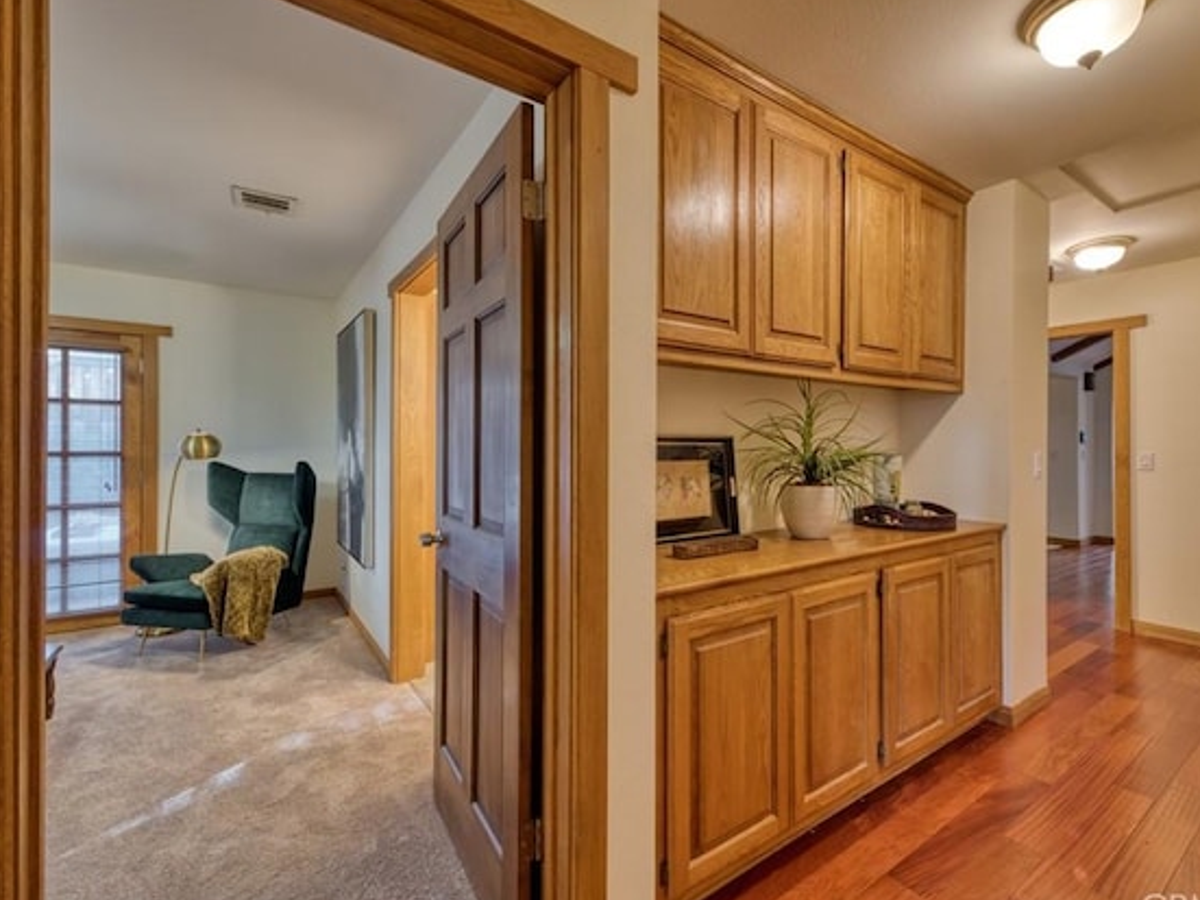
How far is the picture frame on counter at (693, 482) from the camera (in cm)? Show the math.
Endpoints: (698, 437), (698, 538)
Physical size ~ 35.6 cm
Apparent size = 538 - 437 = 101 px
Focal length ~ 580 px
Depth = focal length * physical size / apparent size = 580 * 35.6 / 101 = 204.4 cm
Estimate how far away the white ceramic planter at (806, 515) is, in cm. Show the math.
Endpoints: (780, 512), (841, 512)
Physical size ~ 21.4 cm
Apparent size = 841 - 780 = 61 px
Depth = focal length * physical size / apparent size = 580 * 21.4 / 61 = 203.5 cm
